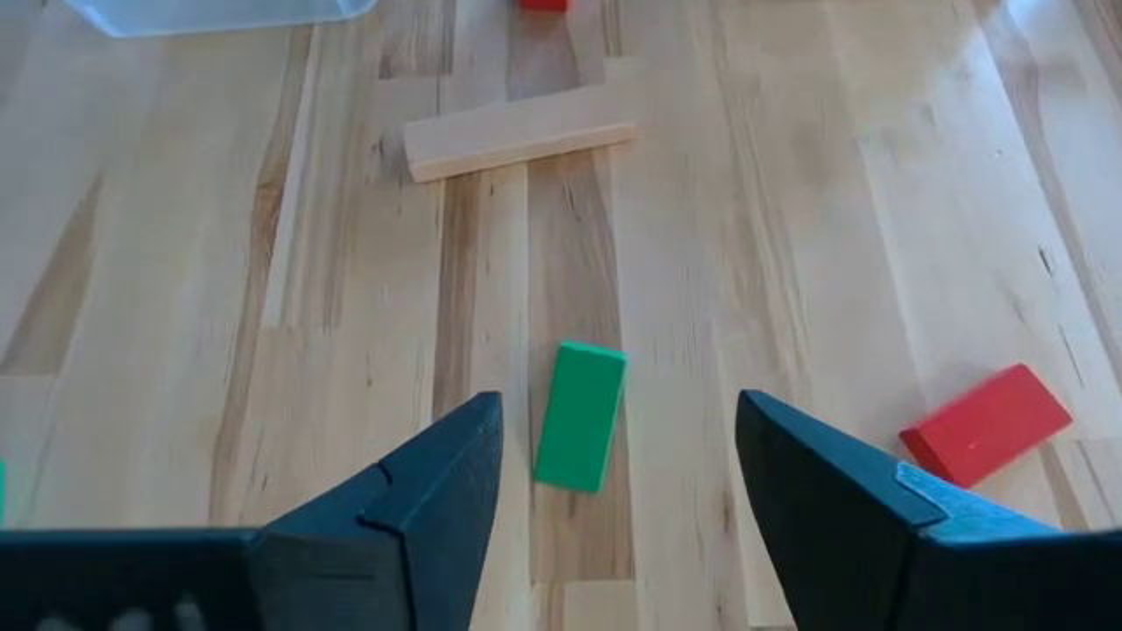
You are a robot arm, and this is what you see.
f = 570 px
The side of the image the red block at (1007, 414) must move toward to reach the green block at (574, 447) is the left.
To reach the red block at (1007, 414), the plain light wooden block at (512, 132) would have to move horizontally in the image, toward the right.
The way the plain light wooden block at (512, 132) must go, vertically in the frame, to land at the red block at (1007, 414) is down.
The vertical direction in the picture that takes the plain light wooden block at (512, 132) to the green block at (574, 447) is down.
